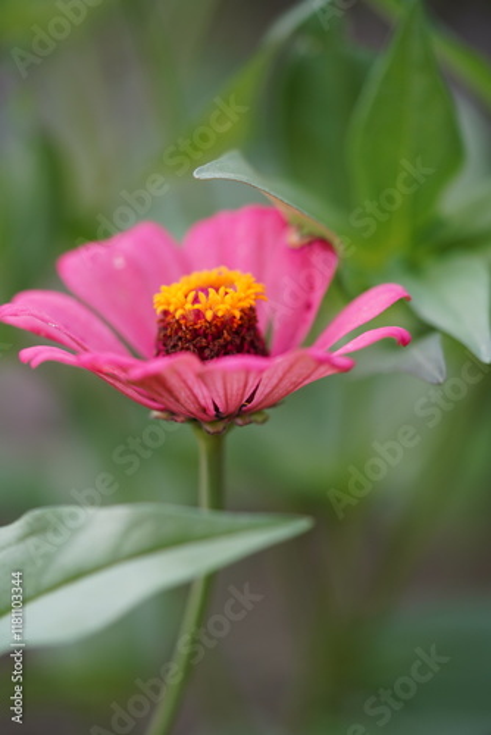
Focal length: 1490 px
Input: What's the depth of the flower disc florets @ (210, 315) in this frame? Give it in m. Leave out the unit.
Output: 0.227
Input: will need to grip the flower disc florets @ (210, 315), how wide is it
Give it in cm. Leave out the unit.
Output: 1.7
